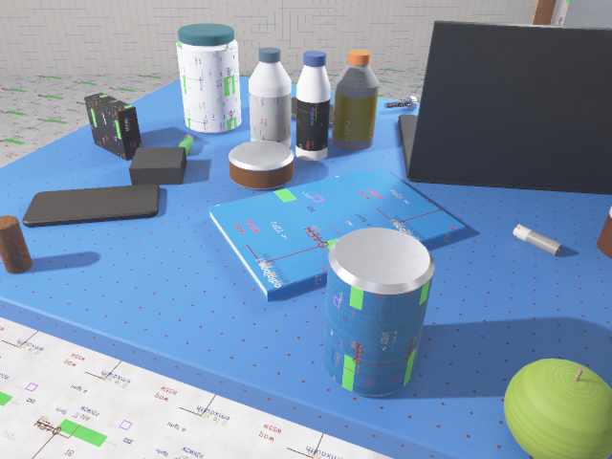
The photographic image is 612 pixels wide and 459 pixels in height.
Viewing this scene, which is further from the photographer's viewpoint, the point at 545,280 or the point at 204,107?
the point at 204,107

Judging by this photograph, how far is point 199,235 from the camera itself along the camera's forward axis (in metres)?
0.56

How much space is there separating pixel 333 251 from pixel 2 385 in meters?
1.44

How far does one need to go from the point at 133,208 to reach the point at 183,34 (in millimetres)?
282

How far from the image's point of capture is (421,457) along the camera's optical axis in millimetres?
362

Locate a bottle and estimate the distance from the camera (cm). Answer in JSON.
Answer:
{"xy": [313, 108], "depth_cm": 67.7}

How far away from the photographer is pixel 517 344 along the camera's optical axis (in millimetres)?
434

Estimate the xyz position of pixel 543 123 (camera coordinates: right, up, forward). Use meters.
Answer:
(0.281, 0.125, 0.598)

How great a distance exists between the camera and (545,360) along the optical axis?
34.3 cm

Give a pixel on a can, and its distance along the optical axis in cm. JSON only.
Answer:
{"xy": [261, 164], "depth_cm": 62.9}

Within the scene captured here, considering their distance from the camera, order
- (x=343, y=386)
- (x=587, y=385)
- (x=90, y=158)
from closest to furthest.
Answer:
(x=587, y=385), (x=343, y=386), (x=90, y=158)

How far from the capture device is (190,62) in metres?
0.72

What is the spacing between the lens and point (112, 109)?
0.67 meters

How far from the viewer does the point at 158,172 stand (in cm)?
64.1

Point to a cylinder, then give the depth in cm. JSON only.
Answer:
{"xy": [13, 246], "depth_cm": 48.1}

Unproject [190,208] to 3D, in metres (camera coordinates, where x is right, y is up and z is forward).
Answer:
(-0.138, 0.025, 0.605)

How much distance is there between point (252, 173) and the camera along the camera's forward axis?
629 mm

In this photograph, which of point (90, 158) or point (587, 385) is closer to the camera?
point (587, 385)

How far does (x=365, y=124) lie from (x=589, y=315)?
393 millimetres

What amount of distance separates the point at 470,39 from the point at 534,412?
1.279 ft

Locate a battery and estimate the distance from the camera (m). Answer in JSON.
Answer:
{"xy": [537, 240], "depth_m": 0.547}
